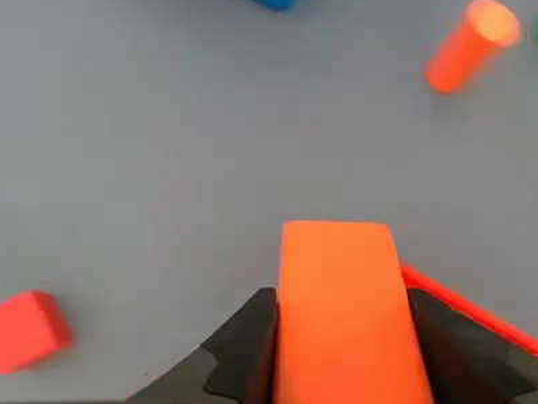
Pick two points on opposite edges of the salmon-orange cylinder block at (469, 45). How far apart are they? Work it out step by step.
True size ≈ 6.8 cm
Edges: (430, 85), (507, 8)
Size in the image = √((507 − 430)² + (85 − 8)²) = 109 px
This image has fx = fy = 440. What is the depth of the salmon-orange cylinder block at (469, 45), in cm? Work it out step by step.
Depth = focal length × true size / size in the image = 440 × 6.8 / 109 = 27.4 cm
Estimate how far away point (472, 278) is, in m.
0.303
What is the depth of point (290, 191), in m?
0.293
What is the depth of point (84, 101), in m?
0.280
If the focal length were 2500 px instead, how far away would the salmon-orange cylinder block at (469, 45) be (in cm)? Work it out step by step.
Depth = focal length × true size / size in the image = 2500 × 6.8 / 109 = 156.0 cm
